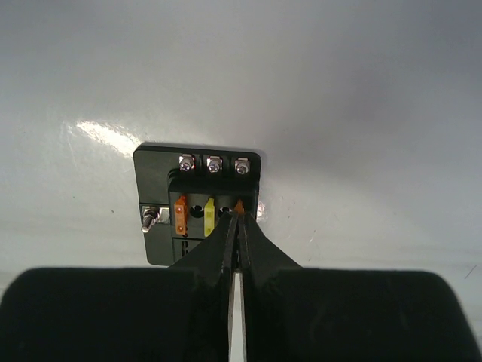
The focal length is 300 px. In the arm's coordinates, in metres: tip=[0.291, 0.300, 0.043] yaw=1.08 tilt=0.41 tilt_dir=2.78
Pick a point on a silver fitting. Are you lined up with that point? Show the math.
Silver fitting: at (151, 219)
Going straight down, the gripper lands at: (233, 208)
Gap right in the image ≈ -0.050 m
Gap up in the image ≈ -0.014 m
Image right, in the arm's axes = (cos(yaw), sin(yaw)) = (cos(1.08), sin(1.08)) = (0.471, 0.882)
Image up, in the arm's axes = (-sin(yaw), cos(yaw)) = (-0.882, 0.471)
Move = gap right × image right + gap up × image up = -0.050 × (0.471, 0.882) + (-0.014) × (-0.882, 0.471) = (-0.011, -0.051) m
New position = tip + move = (0.291, 0.300) + (-0.011, -0.051) = (0.280, 0.249) m
Distance to move = √((-0.011)² + (-0.051)²) = 0.052 m
Lined up (within 0.02 m)? 0.052 ≥ 0.02, so no
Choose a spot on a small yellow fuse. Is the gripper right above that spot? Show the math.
Small yellow fuse: at (208, 216)
Going straight down, the gripper lands at: (233, 208)
Gap right in the image ≈ -0.012 m
Gap up in the image ≈ -0.001 m
Image right, in the arm's axes = (cos(yaw), sin(yaw)) = (cos(1.08), sin(1.08)) = (0.471, 0.882)
Image up, in the arm's axes = (-sin(yaw), cos(yaw)) = (-0.882, 0.471)
Move = gap right × image right + gap up × image up = -0.012 × (0.471, 0.882) + (-0.001) × (-0.882, 0.471) = (-0.005, -0.011) m
New position = tip + move = (0.291, 0.300) + (-0.005, -0.011) = (0.286, 0.289) m
Distance to move = √((-0.005)² + (-0.011)²) = 0.012 m
Lined up (within 0.02 m)? 0.012 < 0.02, so yes
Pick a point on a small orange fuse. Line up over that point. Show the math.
Small orange fuse: at (181, 215)
Going straight down, the gripper lands at: (233, 208)
Gap right in the image ≈ -0.027 m
Gap up in the image ≈ -0.001 m
Image right, in the arm's axes = (cos(yaw), sin(yaw)) = (cos(1.08), sin(1.08)) = (0.471, 0.882)
Image up, in the arm's axes = (-sin(yaw), cos(yaw)) = (-0.882, 0.471)
Move = gap right × image right + gap up × image up = -0.027 × (0.471, 0.882) + (-0.001) × (-0.882, 0.471) = (-0.012, -0.024) m
New position = tip + move = (0.291, 0.300) + (-0.012, -0.024) = (0.279, 0.276) m
Distance to move = √((-0.012)² + (-0.024)²) = 0.027 m
Lined up already (within 0.02 m)? 0.027 ≥ 0.02, so no
